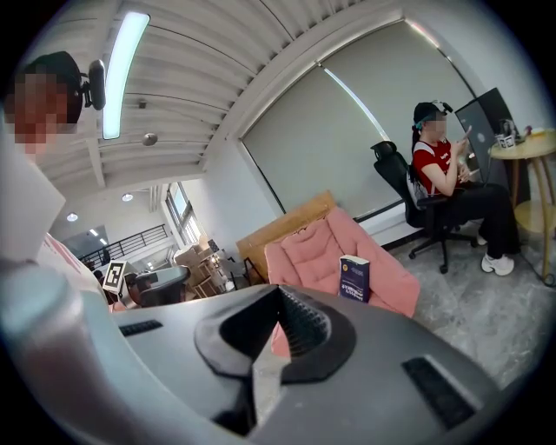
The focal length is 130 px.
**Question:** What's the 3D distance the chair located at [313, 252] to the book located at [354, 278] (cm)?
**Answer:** approximately 31 cm

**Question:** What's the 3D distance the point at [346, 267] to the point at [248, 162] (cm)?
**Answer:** approximately 202 cm

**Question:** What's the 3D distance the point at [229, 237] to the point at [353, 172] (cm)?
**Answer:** approximately 254 cm

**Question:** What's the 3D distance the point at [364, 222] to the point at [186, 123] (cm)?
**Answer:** approximately 285 cm

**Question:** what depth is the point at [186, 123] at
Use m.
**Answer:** approximately 1.47 m

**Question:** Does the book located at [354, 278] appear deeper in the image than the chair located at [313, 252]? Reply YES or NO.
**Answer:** NO

